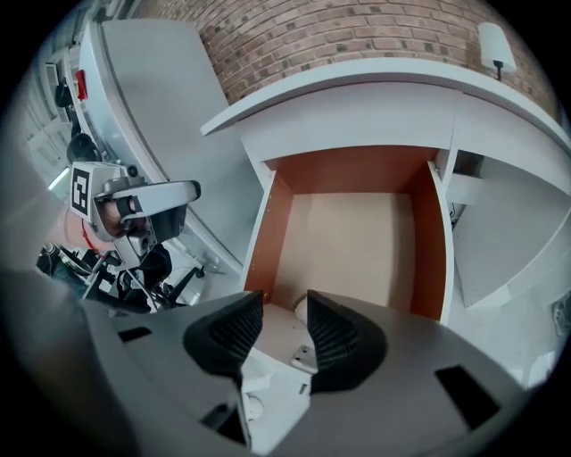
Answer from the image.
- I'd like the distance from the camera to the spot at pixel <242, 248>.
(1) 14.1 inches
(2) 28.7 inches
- 2
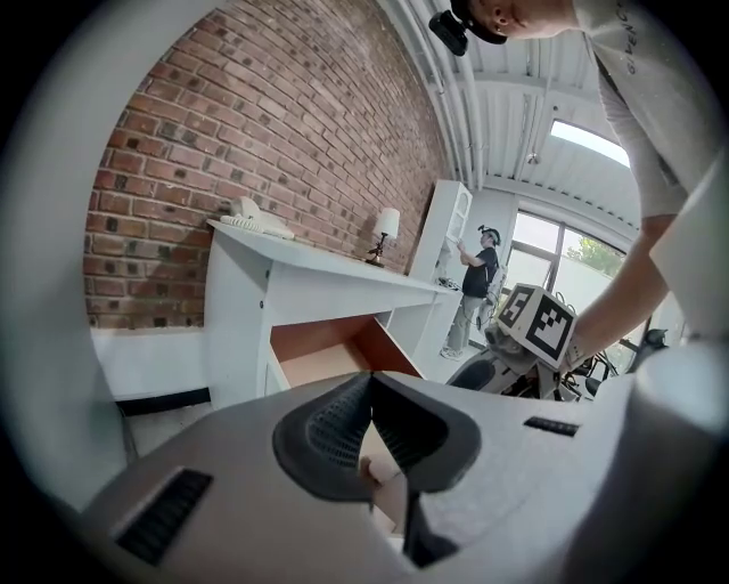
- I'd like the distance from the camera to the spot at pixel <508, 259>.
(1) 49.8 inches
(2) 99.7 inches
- 2
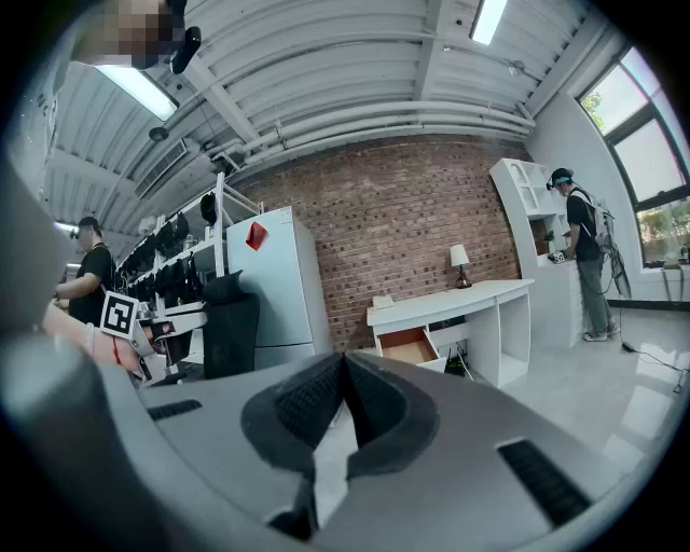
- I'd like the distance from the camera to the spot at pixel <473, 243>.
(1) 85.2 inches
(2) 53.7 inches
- 2
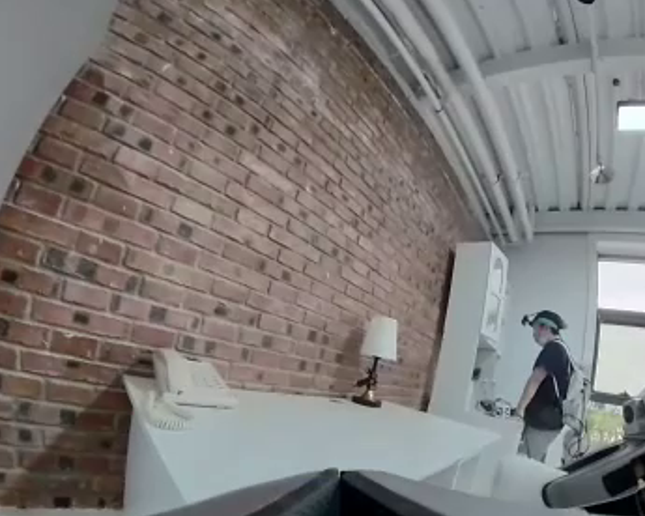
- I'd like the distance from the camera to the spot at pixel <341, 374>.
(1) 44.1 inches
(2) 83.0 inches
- 1
